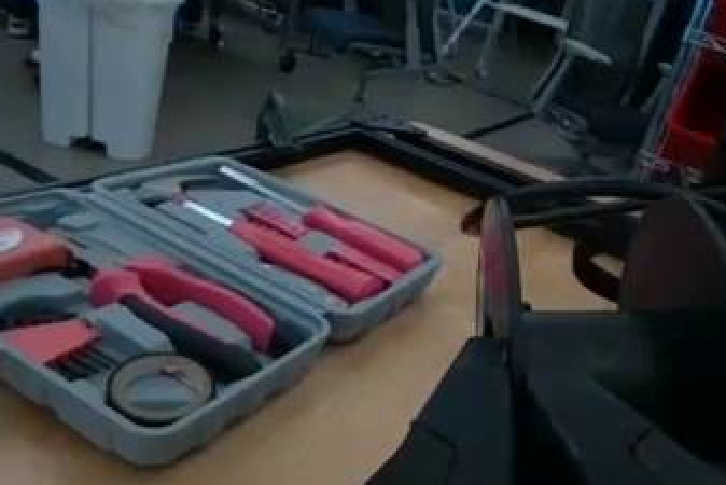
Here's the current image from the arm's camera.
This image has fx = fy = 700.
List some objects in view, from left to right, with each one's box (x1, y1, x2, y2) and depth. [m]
1. gray tool case: [93, 157, 442, 343], 0.443 m
2. black tape roll: [106, 354, 218, 427], 0.302 m
3. red screwdriver: [177, 196, 386, 304], 0.402 m
4. red screwdriver: [220, 166, 424, 272], 0.455 m

